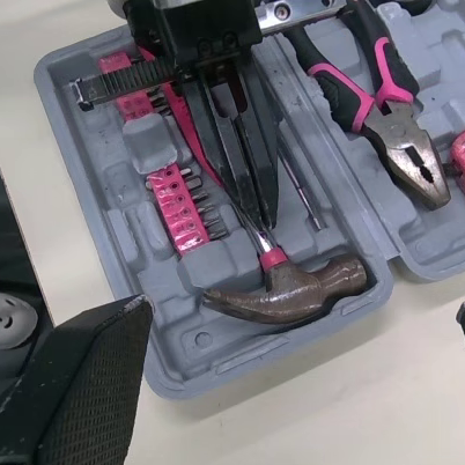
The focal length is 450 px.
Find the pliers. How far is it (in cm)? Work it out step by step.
Pixel: (383, 118)
Opposite edges: (344, 130), (419, 87)
Size in pixels = √((419 − 344)² + (130 − 87)²) = 86 px
Real size ≈ 4.6 cm
Depth = focal length × real size ÷ size in pixels = 450 × 4.6 ÷ 86 = 24.1 cm
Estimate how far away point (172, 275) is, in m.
0.215
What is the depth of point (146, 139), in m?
0.227
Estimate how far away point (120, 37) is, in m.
0.244
